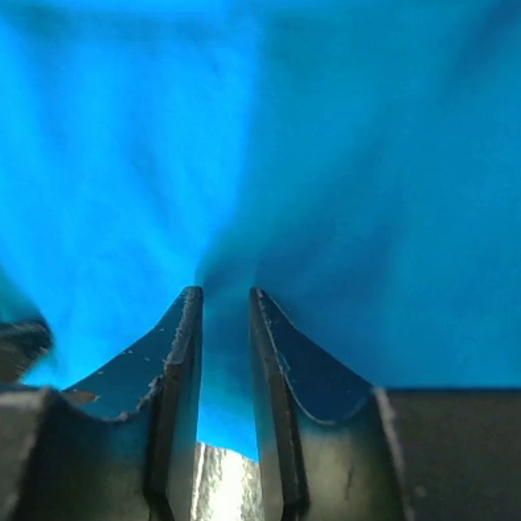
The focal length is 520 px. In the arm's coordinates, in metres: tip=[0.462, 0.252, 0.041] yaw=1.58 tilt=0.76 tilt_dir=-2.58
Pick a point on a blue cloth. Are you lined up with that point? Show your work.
Blue cloth: at (373, 117)
Spot straight below the gripper: (224, 299)
Gap right in the picture ≈ 0.038 m
Gap up in the picture ≈ 0.052 m
Picture right, in the arm's axes = (cos(yaw), sin(yaw)) = (cos(1.58), sin(1.58)) = (-0.009, 1.000)
Picture up, in the arm's axes = (-sin(yaw), cos(yaw)) = (-1.000, -0.009)
Move = gap right × picture right + gap up × picture up = 0.038 × (-0.009, 1.000) + 0.052 × (-1.000, -0.009) = (-0.052, 0.038) m
New position = tip + move = (0.462, 0.252) + (-0.052, 0.038) = (0.410, 0.290) m
Length of the move = √((-0.052)² + 0.038²) = 0.064 m
Lined up (within 0.02 m)? 0.064 ≥ 0.02, so no
